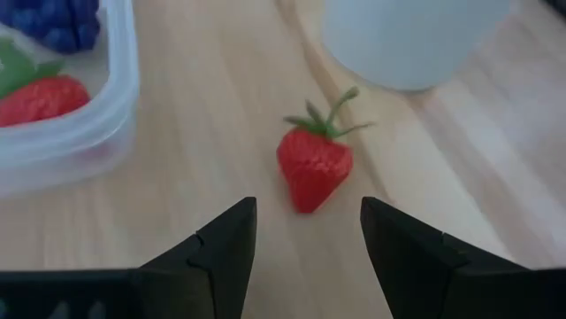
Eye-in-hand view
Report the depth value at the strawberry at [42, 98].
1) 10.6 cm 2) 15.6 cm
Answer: 1
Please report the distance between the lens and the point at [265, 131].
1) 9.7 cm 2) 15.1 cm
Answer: 2
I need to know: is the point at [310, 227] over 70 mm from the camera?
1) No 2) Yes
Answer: 2
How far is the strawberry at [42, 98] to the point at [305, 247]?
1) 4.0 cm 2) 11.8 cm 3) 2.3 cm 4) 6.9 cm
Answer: 2
